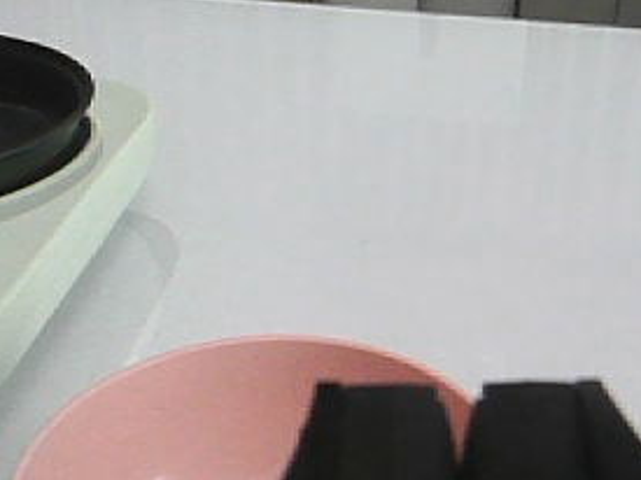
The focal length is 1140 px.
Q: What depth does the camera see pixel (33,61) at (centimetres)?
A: About 55.4 centimetres.
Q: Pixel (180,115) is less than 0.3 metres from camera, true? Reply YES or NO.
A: NO
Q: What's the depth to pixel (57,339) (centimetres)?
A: It's roughly 48.1 centimetres from the lens.
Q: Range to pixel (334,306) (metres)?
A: 0.507 metres, roughly.
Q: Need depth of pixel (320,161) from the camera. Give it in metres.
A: Depth: 0.643 metres.
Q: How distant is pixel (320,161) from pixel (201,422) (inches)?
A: Roughly 11.5 inches.
